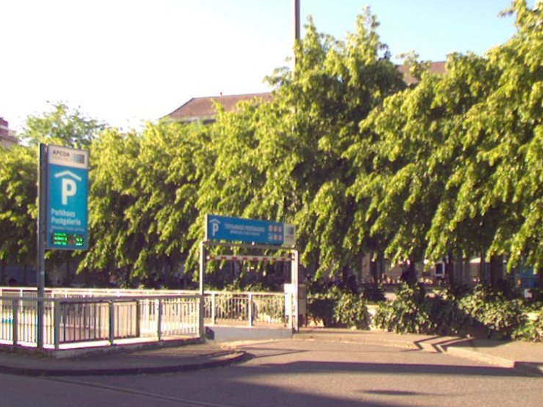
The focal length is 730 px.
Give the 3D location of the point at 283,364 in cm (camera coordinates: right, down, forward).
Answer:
(22, 282, 1293)

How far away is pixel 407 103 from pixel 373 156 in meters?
2.08

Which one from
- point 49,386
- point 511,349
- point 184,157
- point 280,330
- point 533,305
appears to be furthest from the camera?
point 184,157

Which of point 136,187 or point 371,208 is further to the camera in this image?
point 136,187

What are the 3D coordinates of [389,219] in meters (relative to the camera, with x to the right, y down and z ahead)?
(2.77, 0.39, 17.44)

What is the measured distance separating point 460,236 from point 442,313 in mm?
1909

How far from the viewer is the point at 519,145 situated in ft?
52.4

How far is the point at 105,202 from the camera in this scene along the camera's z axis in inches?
1119

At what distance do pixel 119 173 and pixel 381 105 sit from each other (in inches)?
520

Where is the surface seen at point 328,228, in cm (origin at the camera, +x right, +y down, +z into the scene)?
(151, 67, 1960)

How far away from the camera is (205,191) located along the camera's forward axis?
962 inches

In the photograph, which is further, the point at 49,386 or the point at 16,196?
the point at 16,196

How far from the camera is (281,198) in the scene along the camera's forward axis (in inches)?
839

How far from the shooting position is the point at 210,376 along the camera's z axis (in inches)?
453

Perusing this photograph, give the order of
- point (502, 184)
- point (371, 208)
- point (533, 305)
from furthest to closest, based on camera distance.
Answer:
point (371, 208) → point (533, 305) → point (502, 184)

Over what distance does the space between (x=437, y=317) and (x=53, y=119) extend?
132 feet

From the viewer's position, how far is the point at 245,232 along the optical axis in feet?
57.8

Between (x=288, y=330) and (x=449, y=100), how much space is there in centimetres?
697

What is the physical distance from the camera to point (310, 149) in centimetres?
1983

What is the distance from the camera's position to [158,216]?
26.8 meters

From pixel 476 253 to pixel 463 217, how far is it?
150 cm

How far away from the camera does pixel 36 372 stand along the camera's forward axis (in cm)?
1171

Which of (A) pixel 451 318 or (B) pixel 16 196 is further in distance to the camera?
(B) pixel 16 196
